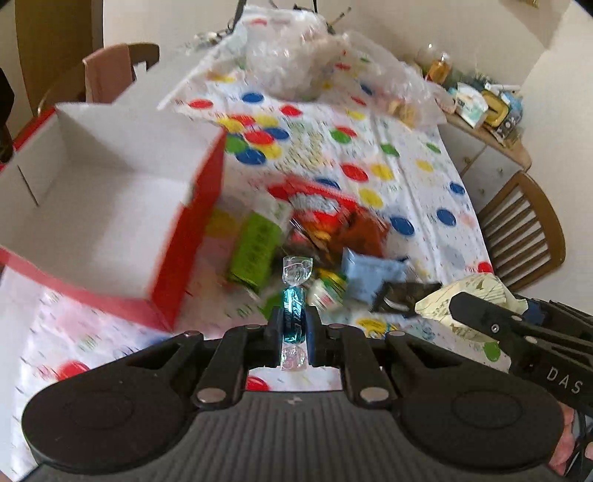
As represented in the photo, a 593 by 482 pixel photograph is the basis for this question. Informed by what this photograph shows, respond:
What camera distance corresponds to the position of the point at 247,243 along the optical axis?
29.1 cm

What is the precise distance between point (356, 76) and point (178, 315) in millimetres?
756

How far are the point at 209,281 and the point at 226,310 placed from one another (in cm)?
3.7

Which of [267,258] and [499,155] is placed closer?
[267,258]

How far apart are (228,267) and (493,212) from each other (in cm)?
116.1

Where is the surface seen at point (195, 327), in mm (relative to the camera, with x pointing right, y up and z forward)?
(-97, -80, 258)

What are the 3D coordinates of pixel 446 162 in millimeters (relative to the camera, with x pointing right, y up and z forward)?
(366, 202, 572)

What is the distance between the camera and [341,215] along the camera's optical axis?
12.98 inches

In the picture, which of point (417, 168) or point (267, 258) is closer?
point (267, 258)

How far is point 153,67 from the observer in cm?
51.2

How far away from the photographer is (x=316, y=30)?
0.423 m

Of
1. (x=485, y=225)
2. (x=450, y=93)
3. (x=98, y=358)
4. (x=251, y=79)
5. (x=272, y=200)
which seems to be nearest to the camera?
(x=98, y=358)

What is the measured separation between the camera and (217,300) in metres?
0.279

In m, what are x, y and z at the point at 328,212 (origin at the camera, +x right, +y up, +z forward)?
(0.041, 0.041, 0.327)

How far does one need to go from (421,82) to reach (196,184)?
572 millimetres

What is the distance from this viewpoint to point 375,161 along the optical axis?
47.7 centimetres

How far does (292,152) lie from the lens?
1.419 ft

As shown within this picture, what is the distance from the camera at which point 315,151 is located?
0.449 meters

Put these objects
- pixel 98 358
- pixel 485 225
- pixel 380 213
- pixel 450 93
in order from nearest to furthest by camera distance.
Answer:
pixel 98 358 → pixel 380 213 → pixel 450 93 → pixel 485 225

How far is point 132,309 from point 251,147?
1.028 feet

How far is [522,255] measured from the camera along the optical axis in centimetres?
79.7

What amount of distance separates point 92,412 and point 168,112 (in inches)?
11.85

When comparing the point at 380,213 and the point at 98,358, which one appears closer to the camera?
the point at 98,358
